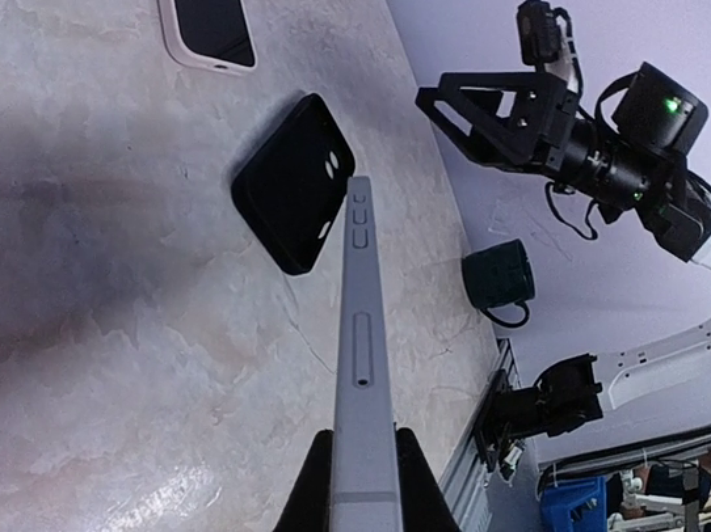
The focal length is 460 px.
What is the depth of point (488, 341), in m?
0.67
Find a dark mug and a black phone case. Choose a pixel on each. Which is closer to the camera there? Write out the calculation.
Dark mug: pixel (496, 273), depth ≈ 61.4 cm
Black phone case: pixel (290, 190), depth ≈ 31.0 cm
Depths: 31.0 < 61.4
Answer: black phone case
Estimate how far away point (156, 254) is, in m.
0.20
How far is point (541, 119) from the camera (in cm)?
29.3
